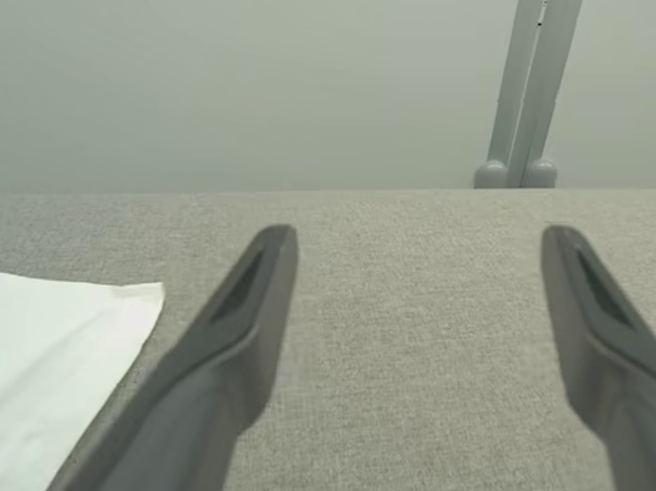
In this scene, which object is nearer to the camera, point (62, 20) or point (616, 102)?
point (62, 20)

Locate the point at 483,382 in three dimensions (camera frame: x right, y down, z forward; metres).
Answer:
(0.063, 0.056, 0.246)

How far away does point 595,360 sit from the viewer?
0.077 m

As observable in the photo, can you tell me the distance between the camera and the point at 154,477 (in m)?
0.068

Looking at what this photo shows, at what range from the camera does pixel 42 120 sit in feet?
2.127

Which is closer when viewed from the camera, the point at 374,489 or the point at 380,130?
the point at 374,489

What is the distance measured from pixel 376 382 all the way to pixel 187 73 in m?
0.486

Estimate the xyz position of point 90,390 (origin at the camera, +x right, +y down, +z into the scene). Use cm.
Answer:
(-8.4, 5.1, 23.0)

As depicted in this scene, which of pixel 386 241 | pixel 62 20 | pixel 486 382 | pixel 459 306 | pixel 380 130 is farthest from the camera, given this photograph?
pixel 380 130

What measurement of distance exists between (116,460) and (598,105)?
0.769 meters

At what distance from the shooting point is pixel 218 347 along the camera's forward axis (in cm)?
8.1

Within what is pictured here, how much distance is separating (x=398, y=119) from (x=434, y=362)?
0.485 meters

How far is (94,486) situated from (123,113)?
63.8cm

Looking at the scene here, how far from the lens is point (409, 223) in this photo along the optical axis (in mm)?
362

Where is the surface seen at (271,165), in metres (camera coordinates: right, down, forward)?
(-0.063, -0.092, 0.711)

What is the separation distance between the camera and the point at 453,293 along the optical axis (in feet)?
0.969

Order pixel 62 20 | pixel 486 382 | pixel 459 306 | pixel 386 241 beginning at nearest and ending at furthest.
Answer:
pixel 486 382 → pixel 459 306 → pixel 386 241 → pixel 62 20

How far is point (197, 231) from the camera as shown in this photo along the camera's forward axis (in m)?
0.344

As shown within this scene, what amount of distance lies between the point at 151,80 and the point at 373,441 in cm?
52.0

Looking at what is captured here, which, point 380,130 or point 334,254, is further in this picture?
point 380,130

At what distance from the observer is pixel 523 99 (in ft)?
2.302

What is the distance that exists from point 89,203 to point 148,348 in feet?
0.490

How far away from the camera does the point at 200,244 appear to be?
1.085 ft
